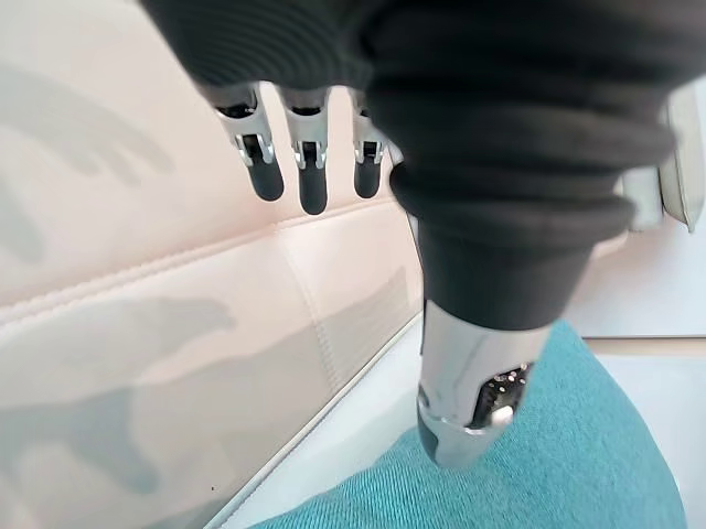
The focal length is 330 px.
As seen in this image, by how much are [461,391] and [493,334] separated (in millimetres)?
18

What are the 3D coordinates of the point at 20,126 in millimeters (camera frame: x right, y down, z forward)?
(-178, -76, 172)

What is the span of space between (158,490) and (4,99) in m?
0.23

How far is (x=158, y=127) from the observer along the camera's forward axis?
0.23 m

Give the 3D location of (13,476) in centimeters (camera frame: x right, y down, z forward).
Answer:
(-16.6, 9.7, 15.6)

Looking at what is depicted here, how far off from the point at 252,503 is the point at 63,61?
30.8cm

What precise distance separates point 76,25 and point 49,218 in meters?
0.12

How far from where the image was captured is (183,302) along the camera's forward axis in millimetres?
228

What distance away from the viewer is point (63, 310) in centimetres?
17.8

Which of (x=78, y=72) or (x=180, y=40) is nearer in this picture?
(x=180, y=40)

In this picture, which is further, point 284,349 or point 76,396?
point 284,349

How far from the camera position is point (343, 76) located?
0.06m

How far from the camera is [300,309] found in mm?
310

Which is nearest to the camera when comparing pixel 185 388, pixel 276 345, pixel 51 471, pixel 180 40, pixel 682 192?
pixel 180 40

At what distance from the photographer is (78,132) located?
19.2 centimetres

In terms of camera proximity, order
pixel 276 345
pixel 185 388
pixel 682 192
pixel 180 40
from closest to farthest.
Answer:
pixel 180 40
pixel 185 388
pixel 276 345
pixel 682 192

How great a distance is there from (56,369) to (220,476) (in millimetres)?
125

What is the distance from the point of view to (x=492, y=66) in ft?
0.15

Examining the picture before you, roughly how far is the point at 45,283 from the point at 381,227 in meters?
0.33

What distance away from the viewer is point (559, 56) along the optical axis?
0.139 ft

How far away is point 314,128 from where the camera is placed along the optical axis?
0.476 feet

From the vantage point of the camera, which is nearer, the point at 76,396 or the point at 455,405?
the point at 455,405

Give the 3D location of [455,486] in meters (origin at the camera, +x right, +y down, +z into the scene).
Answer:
(0.045, 0.104, 0.163)
